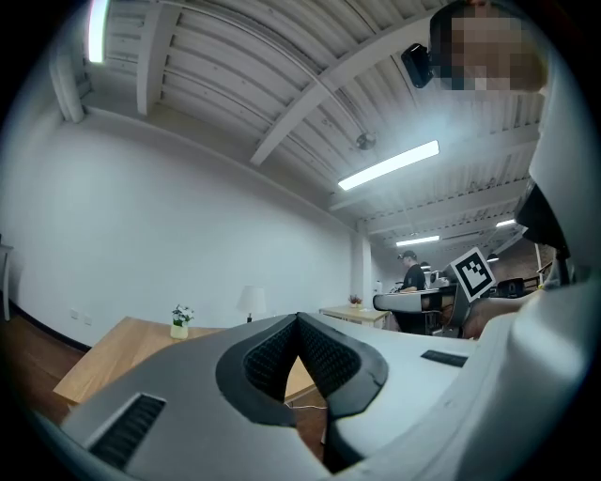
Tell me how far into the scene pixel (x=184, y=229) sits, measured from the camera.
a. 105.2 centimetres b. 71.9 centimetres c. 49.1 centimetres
a. 105.2 centimetres
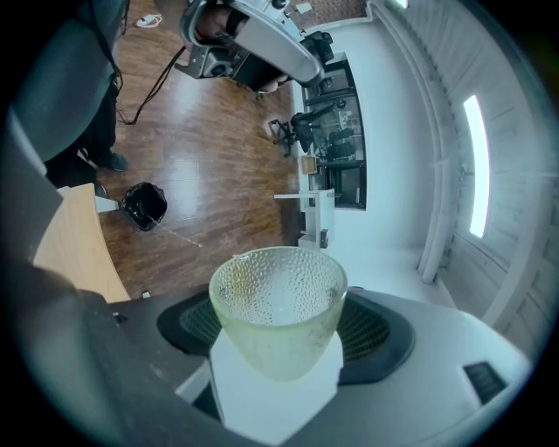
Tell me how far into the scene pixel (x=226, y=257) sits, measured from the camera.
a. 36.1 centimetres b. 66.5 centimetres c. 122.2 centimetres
c. 122.2 centimetres
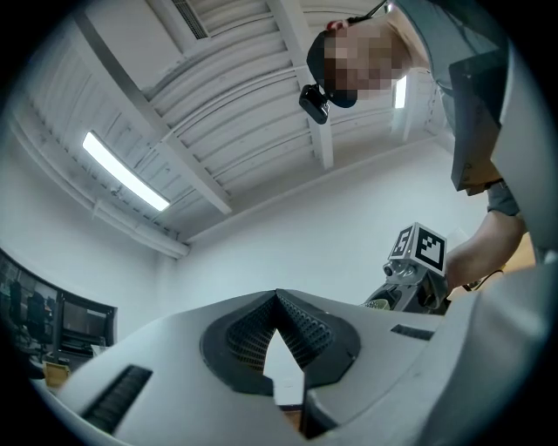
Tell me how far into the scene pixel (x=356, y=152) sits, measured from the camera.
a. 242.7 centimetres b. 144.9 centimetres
b. 144.9 centimetres
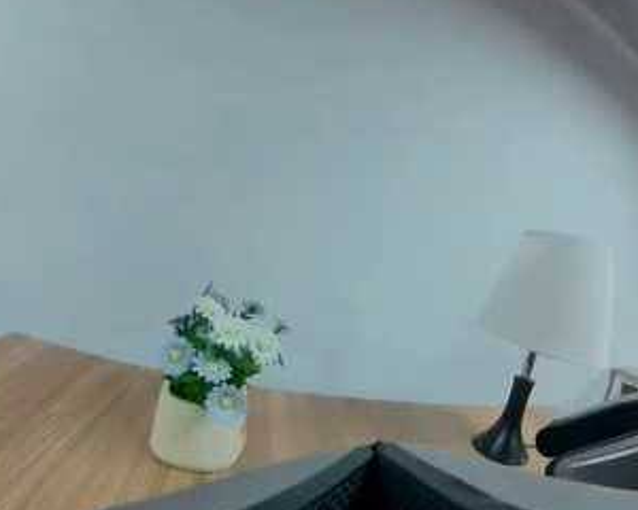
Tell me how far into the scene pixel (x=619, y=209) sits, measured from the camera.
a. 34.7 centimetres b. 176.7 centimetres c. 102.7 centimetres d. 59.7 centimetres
c. 102.7 centimetres
